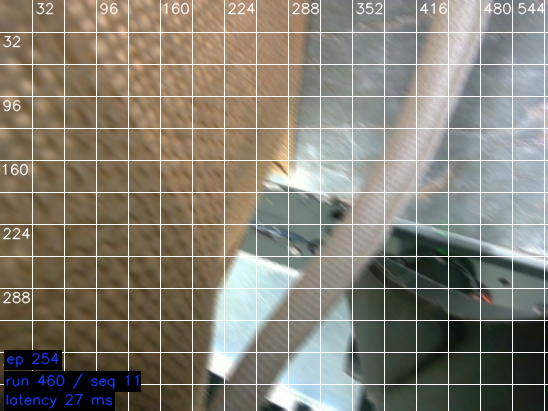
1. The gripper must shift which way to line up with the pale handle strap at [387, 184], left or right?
Right
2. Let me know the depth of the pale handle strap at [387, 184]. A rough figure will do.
Approx. 10 cm
